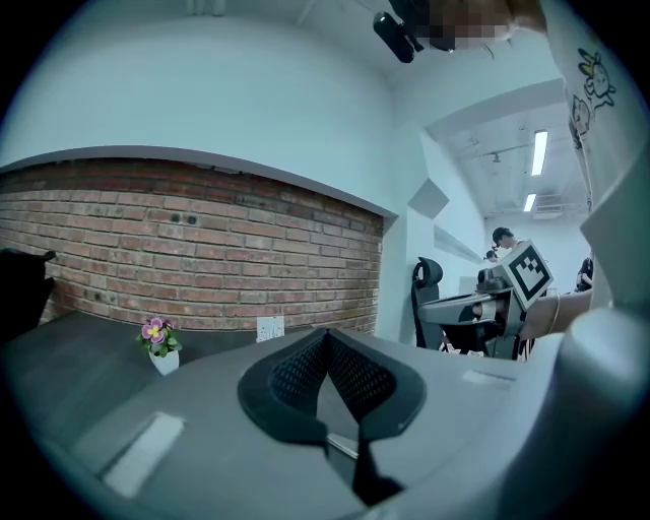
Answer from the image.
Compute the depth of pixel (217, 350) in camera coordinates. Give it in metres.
~0.397 metres.
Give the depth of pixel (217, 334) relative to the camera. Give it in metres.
~0.491 metres.
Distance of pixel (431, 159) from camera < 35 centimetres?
No.
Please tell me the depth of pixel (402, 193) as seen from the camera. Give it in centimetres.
~86.9 centimetres.
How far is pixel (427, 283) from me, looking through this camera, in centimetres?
~73.0 centimetres.
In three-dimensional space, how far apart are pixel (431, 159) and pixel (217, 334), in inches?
~57.7 inches.
